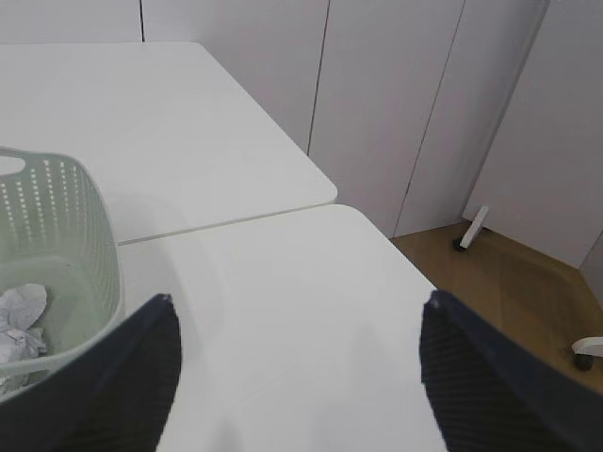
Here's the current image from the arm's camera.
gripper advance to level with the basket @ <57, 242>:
0.254 m.
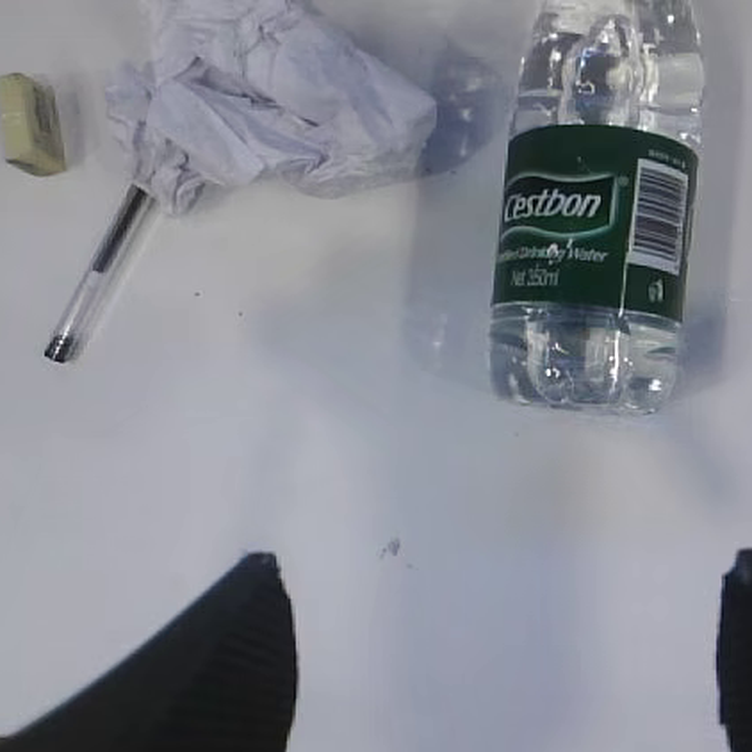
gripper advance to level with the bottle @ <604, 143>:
0.165 m.
